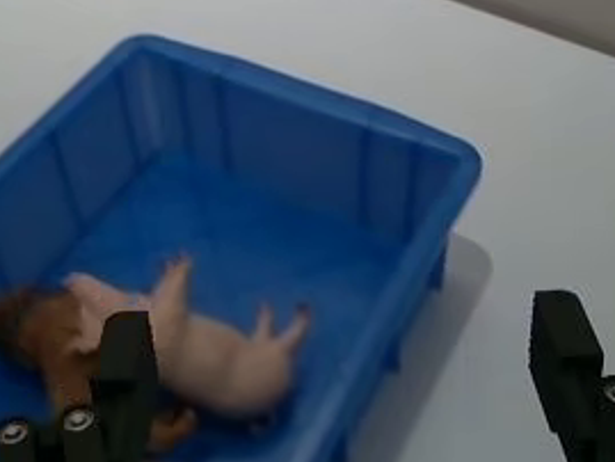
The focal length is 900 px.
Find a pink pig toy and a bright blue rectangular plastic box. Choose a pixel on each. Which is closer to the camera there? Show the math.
Pink pig toy: pixel (232, 373), depth ≈ 33.2 cm
Bright blue rectangular plastic box: pixel (302, 193), depth ≈ 42.8 cm
Depths: 33.2 < 42.8
Closer to the camera: pink pig toy
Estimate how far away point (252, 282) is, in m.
0.403
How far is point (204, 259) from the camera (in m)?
0.412
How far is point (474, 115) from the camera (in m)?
0.486
